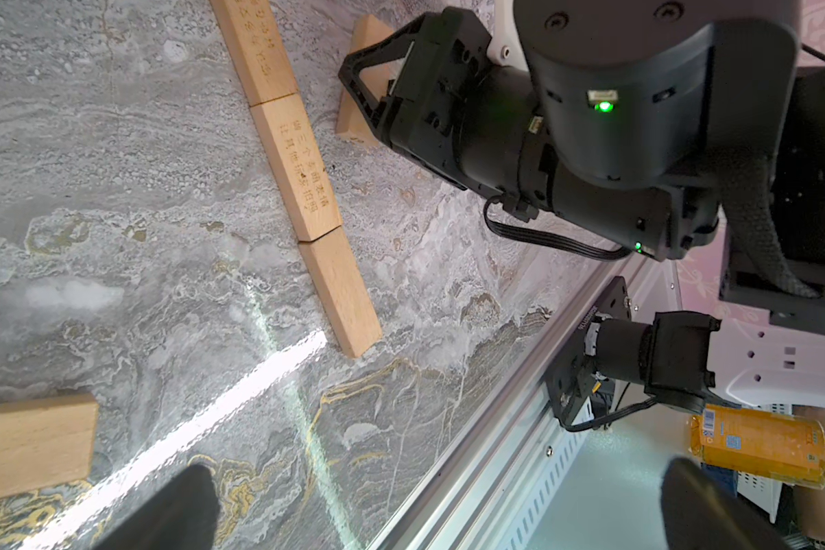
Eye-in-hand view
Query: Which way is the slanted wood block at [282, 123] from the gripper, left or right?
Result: left
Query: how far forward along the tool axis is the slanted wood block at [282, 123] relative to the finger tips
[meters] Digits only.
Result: 0.184
